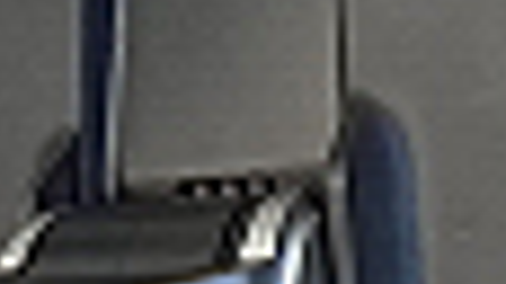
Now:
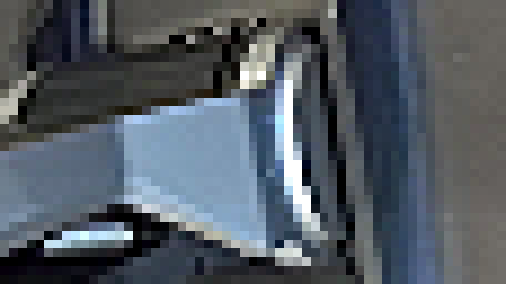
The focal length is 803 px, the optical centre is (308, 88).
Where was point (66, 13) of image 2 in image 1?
[80, 150]
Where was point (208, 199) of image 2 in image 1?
out of view
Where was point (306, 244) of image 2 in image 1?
out of view
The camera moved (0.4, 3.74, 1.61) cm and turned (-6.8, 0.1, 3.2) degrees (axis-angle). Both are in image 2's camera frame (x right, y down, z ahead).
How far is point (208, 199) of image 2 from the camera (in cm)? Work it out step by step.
In image 1: out of view, so can't triangulate
Depth by eye ≈ 32.5 cm
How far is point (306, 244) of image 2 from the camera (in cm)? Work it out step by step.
In image 1: out of view, so can't triangulate
Depth by eye ≈ 37.1 cm
